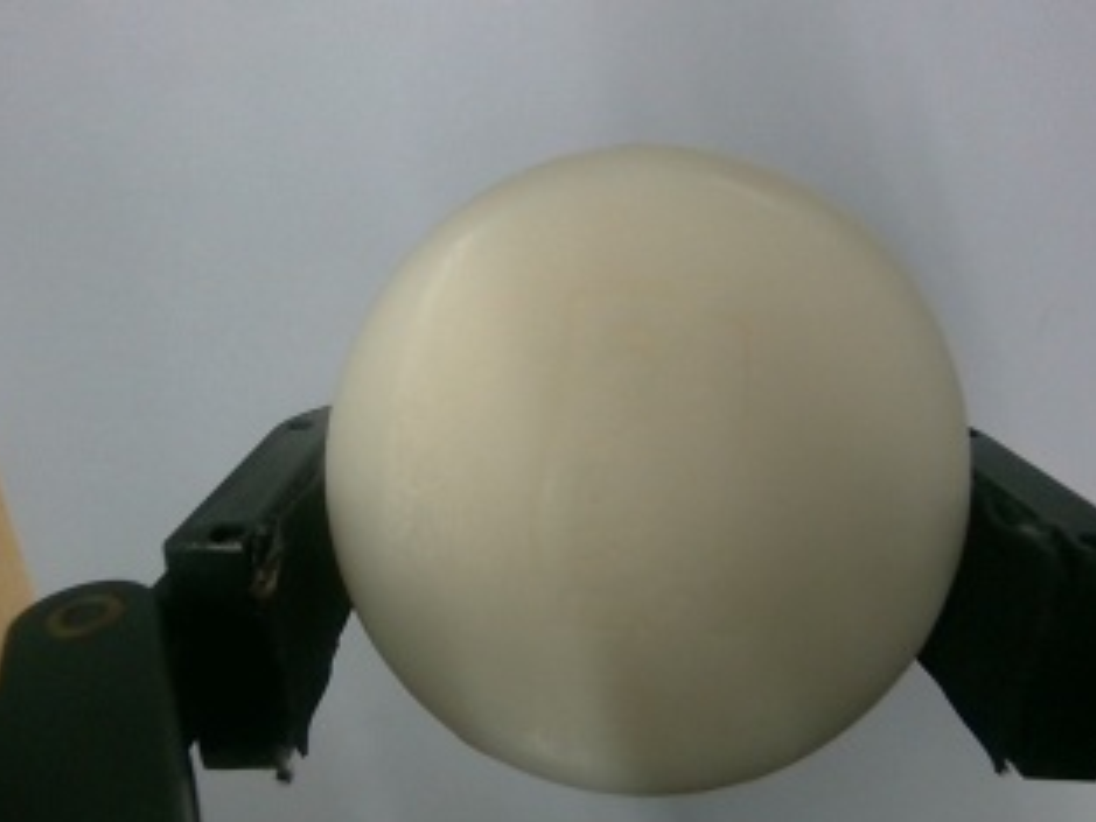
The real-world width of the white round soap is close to 5.4 centimetres.
